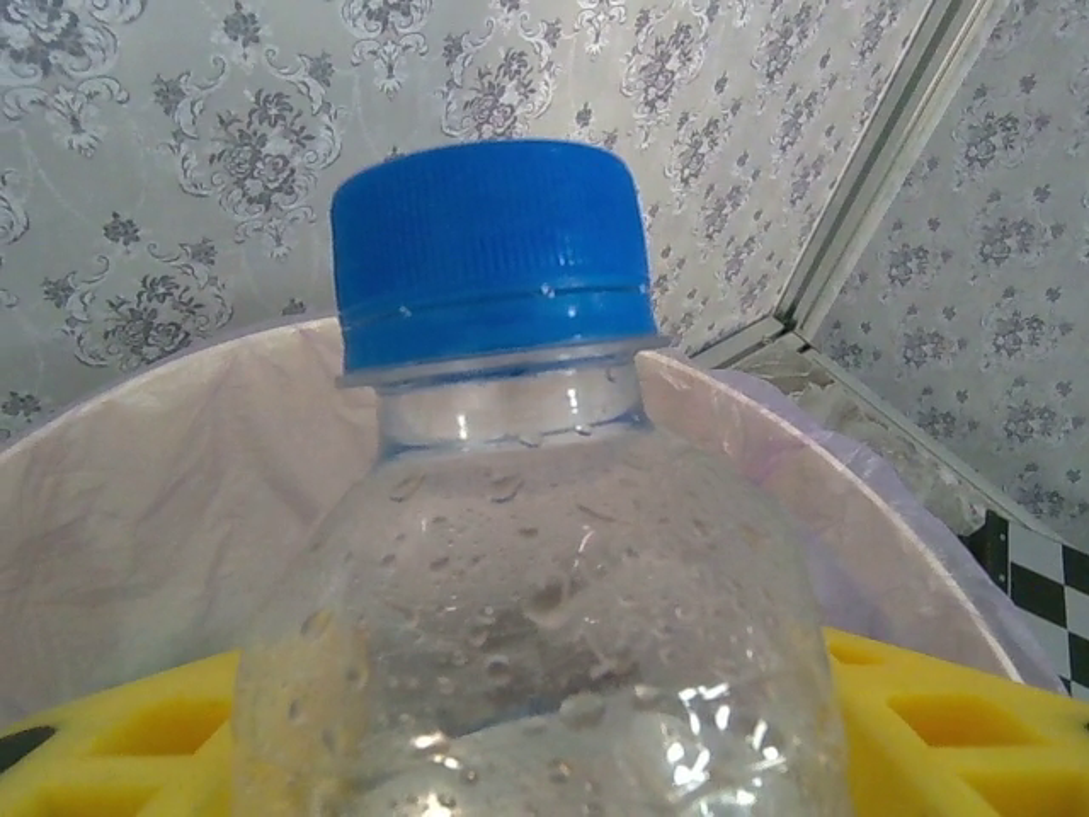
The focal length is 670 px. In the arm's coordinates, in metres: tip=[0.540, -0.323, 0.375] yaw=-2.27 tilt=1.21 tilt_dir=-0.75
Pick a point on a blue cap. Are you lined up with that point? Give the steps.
Blue cap: pixel (490, 256)
Spot straight below the gripper: (562, 660)
Offset right in the image: about -0.015 m
Offset up in the image: about 0.018 m
Image right, in the arm's axes = (cos(yaw), sin(yaw)) = (cos(-2.27), sin(-2.27)) = (-0.644, -0.765)
Image up, in the arm's axes = (-sin(yaw), cos(yaw)) = (0.765, -0.644)
Move = offset right * image right + offset up * image up = -0.015 * (-0.644, -0.765) + 0.018 * (0.765, -0.644) = (0.023, 0.000) m
New position = tip + move = (0.540, -0.323) + (0.023, 0.000) = (0.563, -0.323) m
Distance to move = sqrt(0.023^2 + 0.000^2) = 0.023 m
Lined up (within 0.02 m)? 0.023 >= 0.02, so no
